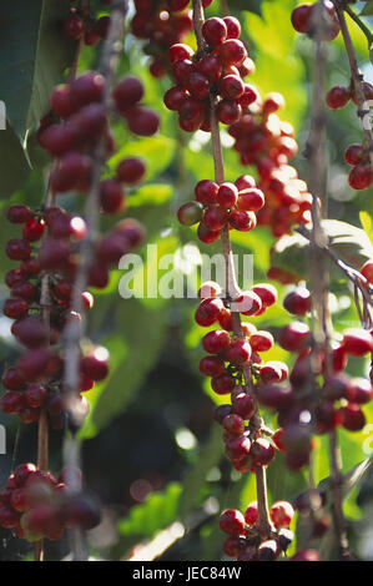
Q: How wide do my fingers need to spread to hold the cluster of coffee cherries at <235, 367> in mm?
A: Approximately 45 millimeters.
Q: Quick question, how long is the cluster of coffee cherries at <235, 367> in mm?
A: It's about 102 millimeters long.
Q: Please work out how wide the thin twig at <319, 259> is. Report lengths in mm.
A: 5 millimeters, roughly.
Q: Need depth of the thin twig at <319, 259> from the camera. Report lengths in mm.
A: About 448 millimeters from the camera.
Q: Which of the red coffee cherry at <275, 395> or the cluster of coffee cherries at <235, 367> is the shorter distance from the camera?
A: I'd say the red coffee cherry.
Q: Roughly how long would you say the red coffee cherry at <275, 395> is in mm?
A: That's around 15 millimeters.
